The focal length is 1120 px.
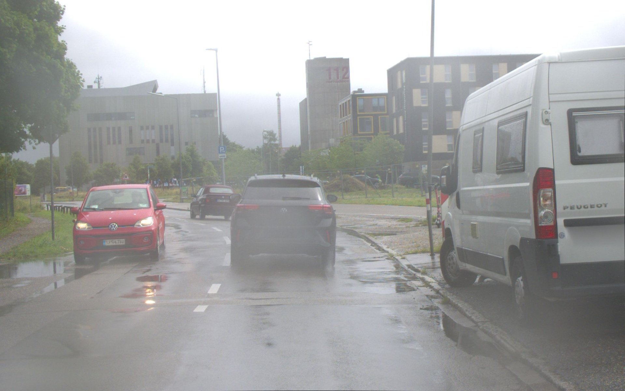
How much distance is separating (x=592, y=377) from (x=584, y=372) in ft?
0.32

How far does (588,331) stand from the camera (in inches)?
395

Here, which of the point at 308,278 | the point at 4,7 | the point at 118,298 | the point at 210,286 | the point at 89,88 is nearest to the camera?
the point at 118,298

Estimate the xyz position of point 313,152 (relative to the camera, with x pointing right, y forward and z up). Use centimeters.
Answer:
(4, 1792, 63)

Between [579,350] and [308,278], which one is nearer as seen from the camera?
[579,350]

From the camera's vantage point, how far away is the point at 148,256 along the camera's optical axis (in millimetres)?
21663

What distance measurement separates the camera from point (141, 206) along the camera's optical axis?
859 inches

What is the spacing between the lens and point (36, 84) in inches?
1490

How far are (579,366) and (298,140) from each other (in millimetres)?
9210

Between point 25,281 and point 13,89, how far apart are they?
63.1 feet

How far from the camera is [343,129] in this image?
17.8 m

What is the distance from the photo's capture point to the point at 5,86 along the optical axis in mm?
35213

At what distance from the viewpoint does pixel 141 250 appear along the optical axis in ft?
71.1

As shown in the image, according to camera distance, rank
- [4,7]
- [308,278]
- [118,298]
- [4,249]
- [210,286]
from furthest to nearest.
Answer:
[4,7] > [4,249] > [308,278] > [210,286] > [118,298]

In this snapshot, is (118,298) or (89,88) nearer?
(118,298)

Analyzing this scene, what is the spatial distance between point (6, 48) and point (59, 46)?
2217 millimetres

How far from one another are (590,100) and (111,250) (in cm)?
1375

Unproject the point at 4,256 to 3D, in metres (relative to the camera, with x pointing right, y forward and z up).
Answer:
(-6.55, 23.87, -1.38)

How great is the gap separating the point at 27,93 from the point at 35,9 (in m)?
3.05

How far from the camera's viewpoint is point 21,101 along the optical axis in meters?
35.2

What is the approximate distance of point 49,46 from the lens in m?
34.0

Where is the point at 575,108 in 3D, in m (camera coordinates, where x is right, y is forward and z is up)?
(2.25, 9.47, 0.70)

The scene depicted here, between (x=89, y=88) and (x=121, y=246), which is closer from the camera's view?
(x=121, y=246)
